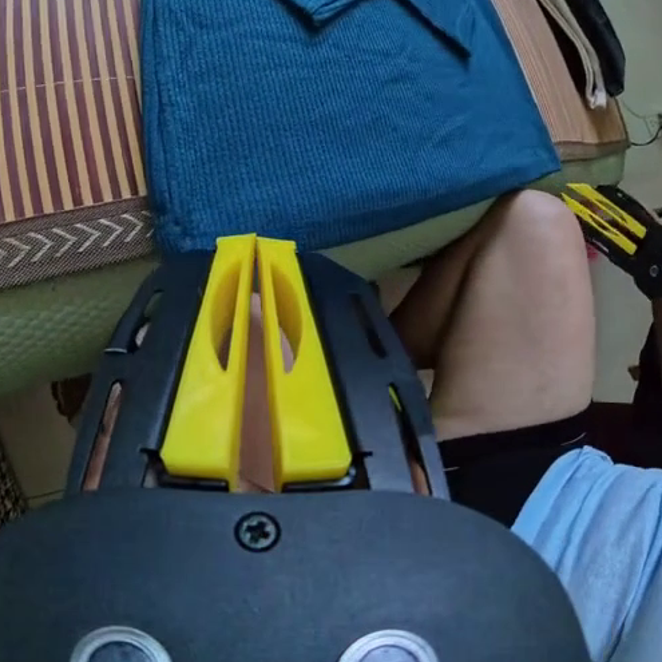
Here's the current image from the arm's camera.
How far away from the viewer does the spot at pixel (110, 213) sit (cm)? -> 18.9
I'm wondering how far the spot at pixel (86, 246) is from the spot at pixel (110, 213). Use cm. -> 2.6
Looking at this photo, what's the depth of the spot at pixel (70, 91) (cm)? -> 15.8
